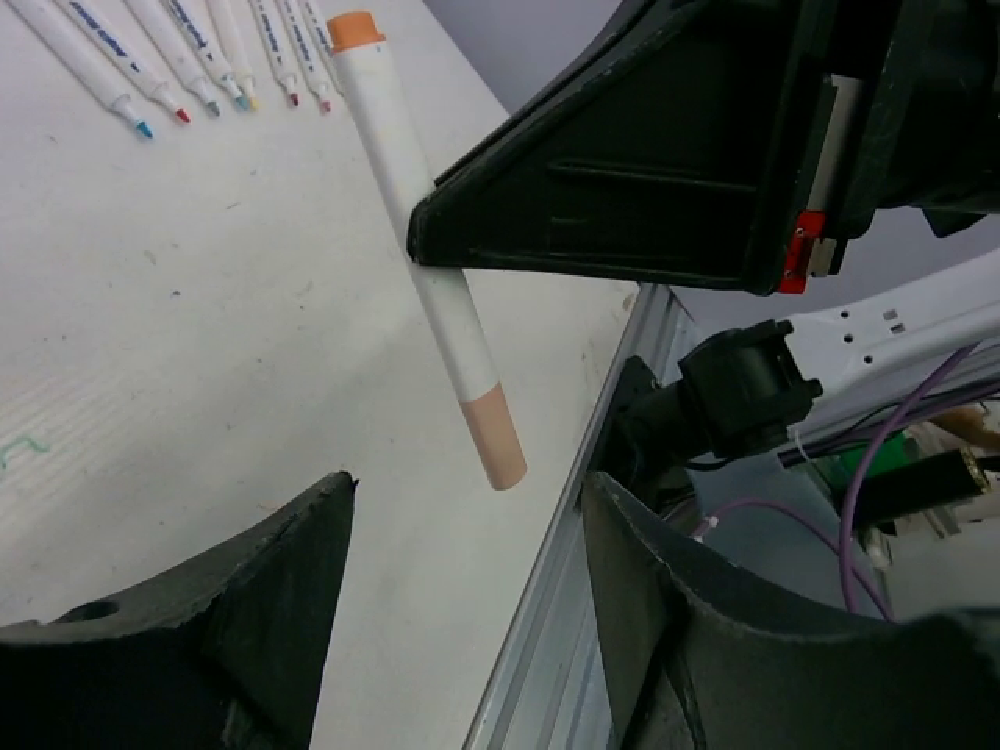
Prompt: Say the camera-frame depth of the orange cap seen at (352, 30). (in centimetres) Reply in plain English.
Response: Maybe 12.4 cm.

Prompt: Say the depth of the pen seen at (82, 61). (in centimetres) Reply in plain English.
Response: Maybe 29.1 cm.

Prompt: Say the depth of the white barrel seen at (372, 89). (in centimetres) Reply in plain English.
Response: Maybe 12.8 cm.

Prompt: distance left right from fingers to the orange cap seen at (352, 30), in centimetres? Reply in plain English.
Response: 2.4 cm left, more or less.

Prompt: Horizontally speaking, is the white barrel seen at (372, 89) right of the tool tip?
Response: no

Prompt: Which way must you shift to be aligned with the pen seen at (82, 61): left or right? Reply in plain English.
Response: Left for the pen seen at (82, 61).

